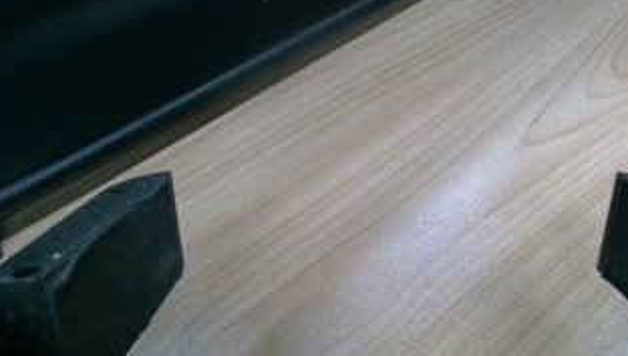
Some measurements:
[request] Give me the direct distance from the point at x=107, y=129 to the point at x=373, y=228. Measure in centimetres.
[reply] about 12.9 cm
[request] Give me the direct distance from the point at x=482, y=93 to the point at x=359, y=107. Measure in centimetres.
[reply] about 6.2 cm
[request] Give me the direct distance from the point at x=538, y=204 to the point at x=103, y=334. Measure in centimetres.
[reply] about 16.5 cm
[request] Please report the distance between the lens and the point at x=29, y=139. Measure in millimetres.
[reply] about 209 mm
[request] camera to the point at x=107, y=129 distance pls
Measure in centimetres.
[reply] about 20.5 cm
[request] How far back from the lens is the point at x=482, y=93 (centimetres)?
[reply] about 21.3 cm
